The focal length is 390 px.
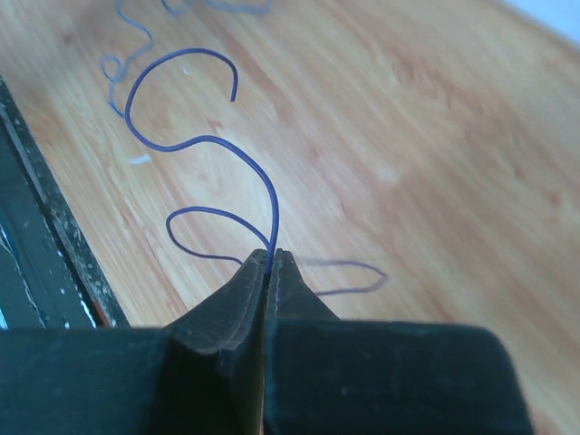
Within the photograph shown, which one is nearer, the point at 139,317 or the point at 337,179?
the point at 337,179

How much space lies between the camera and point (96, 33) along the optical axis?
1.517ft

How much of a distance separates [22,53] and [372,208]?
518 mm

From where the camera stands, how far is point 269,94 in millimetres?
367

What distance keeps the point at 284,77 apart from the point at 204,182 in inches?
4.99

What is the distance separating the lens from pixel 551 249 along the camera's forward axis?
273 millimetres

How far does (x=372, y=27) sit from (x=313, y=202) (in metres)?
0.160

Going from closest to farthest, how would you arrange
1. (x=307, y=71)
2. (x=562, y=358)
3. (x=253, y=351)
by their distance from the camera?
(x=253, y=351) → (x=562, y=358) → (x=307, y=71)

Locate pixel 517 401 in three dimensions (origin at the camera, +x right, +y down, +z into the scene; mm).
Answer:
(18, 14, 30)

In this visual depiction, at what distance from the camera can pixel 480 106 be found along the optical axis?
29.8 centimetres

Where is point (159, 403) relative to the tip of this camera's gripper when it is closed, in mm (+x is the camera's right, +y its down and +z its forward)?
(-3, 0, -114)

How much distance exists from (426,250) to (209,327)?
0.257m

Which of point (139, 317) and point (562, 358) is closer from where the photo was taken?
point (562, 358)

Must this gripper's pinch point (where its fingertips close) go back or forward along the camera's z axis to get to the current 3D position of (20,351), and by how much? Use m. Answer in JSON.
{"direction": "back", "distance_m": 0.117}

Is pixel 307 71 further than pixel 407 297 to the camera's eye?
Yes

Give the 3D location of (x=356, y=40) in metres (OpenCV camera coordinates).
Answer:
(0.058, -0.155, 0.340)

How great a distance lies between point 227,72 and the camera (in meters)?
0.387

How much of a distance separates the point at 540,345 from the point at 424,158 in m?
0.156

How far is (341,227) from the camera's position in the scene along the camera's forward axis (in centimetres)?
33.0

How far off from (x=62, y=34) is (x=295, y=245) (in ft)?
1.364

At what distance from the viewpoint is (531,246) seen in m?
0.278

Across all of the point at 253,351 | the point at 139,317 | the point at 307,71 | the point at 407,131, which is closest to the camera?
the point at 253,351

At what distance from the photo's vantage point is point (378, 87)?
1.079ft

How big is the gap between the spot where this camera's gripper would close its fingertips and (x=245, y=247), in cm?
21.5

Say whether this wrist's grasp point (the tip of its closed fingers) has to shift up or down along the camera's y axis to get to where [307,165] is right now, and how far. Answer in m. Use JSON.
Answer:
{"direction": "up", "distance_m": 0.064}

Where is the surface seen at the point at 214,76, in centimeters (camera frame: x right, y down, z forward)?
(-7.7, -14.3, 39.2)

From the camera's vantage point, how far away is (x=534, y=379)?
270mm
